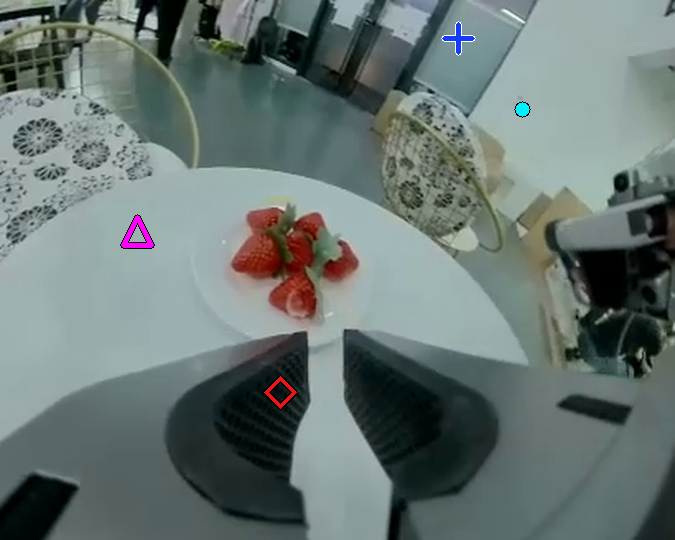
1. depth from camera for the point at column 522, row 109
Around 200.4 centimetres
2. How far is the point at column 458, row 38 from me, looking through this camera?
Around 203.6 centimetres
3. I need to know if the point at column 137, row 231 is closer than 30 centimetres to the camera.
Yes
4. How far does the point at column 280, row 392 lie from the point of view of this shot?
Around 10.0 centimetres
